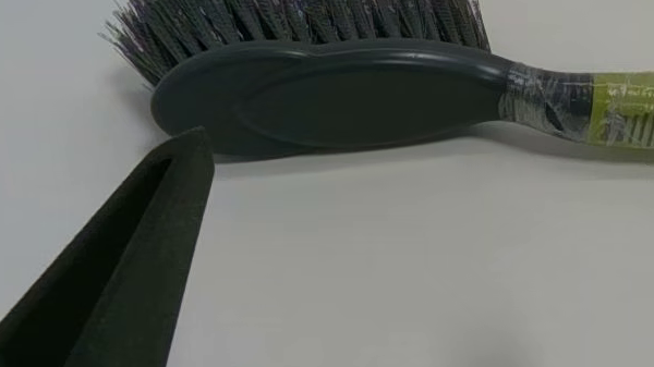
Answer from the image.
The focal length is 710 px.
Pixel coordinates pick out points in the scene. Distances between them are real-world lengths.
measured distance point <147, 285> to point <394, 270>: 14.2 cm.
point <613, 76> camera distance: 23.6 cm.
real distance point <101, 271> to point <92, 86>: 25.6 cm.
